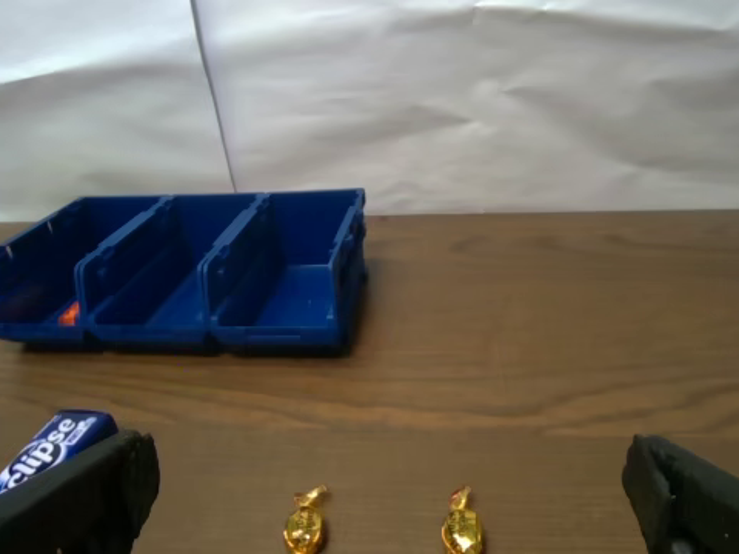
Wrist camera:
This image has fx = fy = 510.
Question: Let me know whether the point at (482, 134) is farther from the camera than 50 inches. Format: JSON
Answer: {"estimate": false}

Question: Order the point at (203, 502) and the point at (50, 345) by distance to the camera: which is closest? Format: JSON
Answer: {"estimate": "point at (203, 502)"}

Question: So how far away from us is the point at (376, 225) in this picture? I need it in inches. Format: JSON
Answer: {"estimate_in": 23.9}

